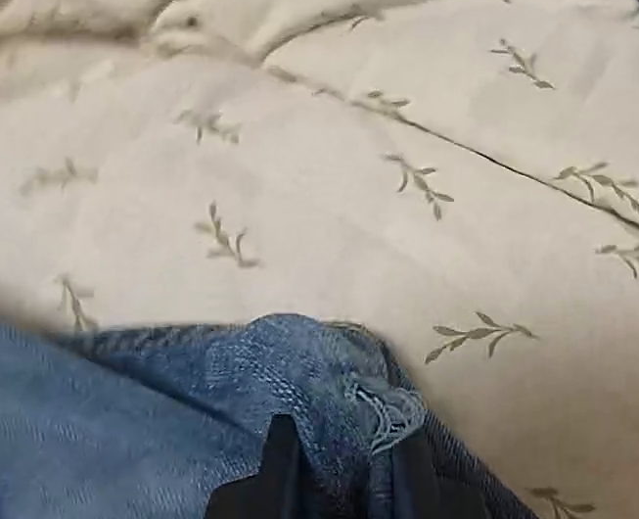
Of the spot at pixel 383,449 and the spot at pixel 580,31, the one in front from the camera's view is the spot at pixel 383,449.
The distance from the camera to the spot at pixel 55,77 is 20.3 centimetres.
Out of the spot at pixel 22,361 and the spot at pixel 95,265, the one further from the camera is the spot at pixel 95,265.
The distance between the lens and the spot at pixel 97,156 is 17.9 centimetres.
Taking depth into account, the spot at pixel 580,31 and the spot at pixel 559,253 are 8.6 centimetres apart.
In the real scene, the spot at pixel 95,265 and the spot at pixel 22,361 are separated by 5.4 centimetres, point to point.
